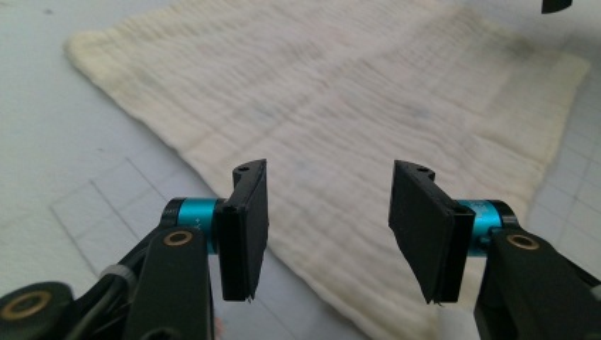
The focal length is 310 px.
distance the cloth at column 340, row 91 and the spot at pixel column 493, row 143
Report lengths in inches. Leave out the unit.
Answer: 3.9
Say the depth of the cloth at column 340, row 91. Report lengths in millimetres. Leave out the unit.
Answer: 203
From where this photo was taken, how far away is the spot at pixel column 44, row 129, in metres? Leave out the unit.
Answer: 0.164
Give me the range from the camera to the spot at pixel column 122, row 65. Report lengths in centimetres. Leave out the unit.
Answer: 20.0
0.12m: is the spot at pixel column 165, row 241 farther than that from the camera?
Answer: Nope
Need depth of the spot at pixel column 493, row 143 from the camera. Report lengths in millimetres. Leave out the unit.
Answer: 187
